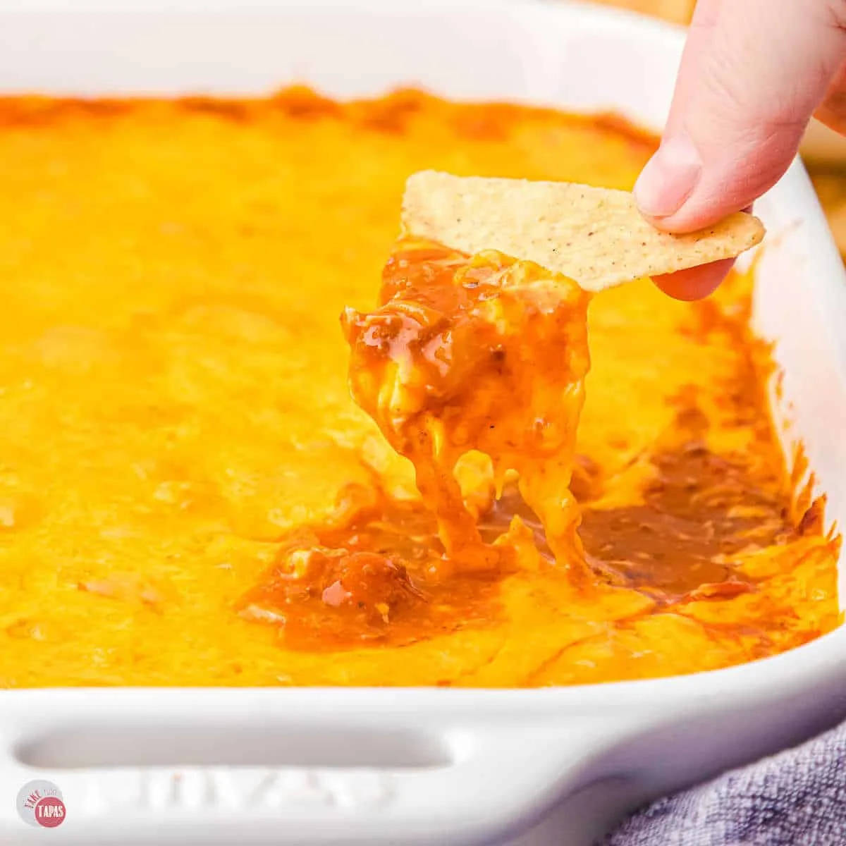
1. Need depth of the tortilla chip from the camera.
about 31.2 centimetres
